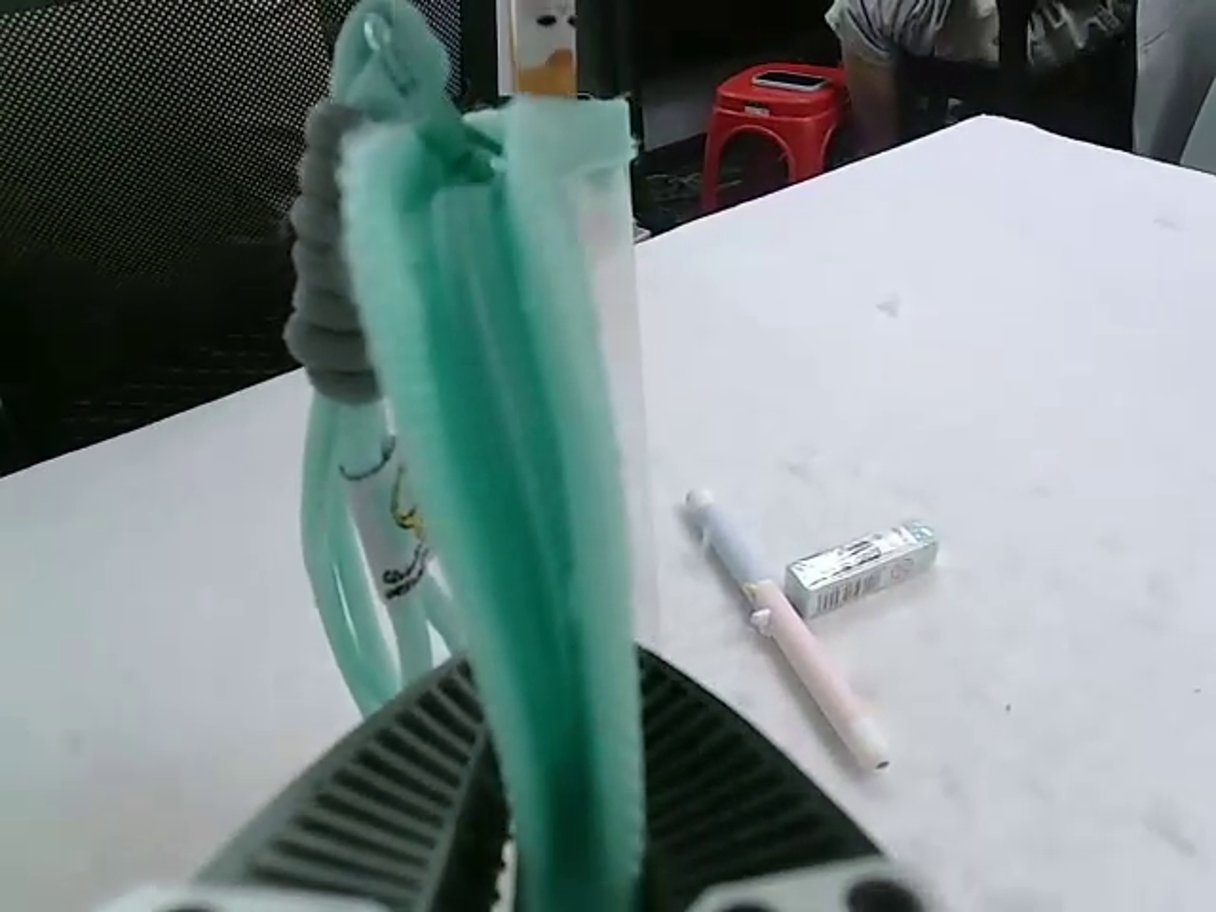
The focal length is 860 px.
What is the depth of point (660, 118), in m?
2.26
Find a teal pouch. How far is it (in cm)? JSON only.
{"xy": [513, 475], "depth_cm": 8.8}
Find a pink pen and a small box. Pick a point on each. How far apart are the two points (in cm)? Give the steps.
Pink pen: at (791, 637), depth ≈ 30.7 cm
Small box: at (863, 569), depth ≈ 32.2 cm
Difference across the image ≈ 3.8 cm
Depth difference = 32.2 - 30.7 = 1.5 cm
Distance = sqrt(difference across the image^2 + depth difference^2) = sqrt(3.8^2 + 1.5^2) = 4.1 cm
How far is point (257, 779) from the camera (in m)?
0.29
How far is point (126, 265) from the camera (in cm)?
66.3
